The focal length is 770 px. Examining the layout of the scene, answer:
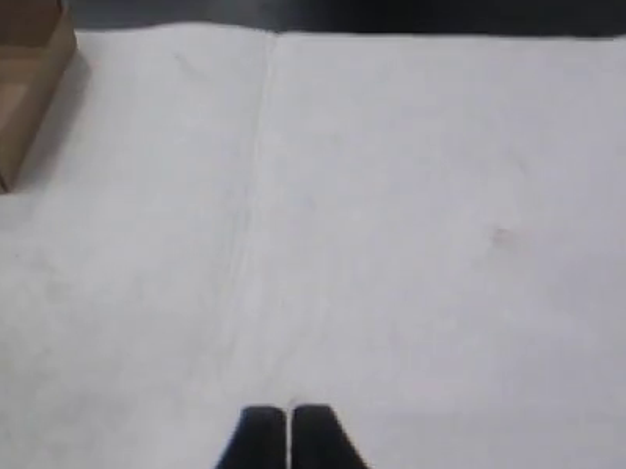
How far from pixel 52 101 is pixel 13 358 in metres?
0.198

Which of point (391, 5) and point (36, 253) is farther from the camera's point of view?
point (391, 5)

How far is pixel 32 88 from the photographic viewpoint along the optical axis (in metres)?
0.468

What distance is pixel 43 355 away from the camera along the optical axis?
376 mm

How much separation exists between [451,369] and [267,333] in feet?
0.296

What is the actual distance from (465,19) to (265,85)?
0.158 m

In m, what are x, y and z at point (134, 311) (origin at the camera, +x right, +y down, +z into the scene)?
(-0.092, 0.039, 0.392)

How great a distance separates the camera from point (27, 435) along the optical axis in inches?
13.70

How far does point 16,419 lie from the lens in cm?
35.3

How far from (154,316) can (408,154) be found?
0.591 feet

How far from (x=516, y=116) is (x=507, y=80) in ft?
0.117

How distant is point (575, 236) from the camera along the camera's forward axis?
1.371 ft

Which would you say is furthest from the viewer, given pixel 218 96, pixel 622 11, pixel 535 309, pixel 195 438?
pixel 622 11

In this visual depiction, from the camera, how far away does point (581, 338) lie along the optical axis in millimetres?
374

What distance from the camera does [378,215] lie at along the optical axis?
0.432 metres

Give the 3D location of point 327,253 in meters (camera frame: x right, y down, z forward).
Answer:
(0.008, 0.010, 0.415)

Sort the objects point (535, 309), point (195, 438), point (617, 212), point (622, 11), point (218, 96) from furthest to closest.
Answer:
1. point (622, 11)
2. point (218, 96)
3. point (617, 212)
4. point (535, 309)
5. point (195, 438)

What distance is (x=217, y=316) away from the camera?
1.276ft

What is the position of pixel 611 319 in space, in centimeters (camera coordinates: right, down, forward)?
(14.5, 4.1, 38.2)

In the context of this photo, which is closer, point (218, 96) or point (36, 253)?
point (36, 253)

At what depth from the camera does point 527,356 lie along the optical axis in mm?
369

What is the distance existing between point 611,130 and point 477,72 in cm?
9.3

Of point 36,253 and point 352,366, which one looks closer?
point 352,366
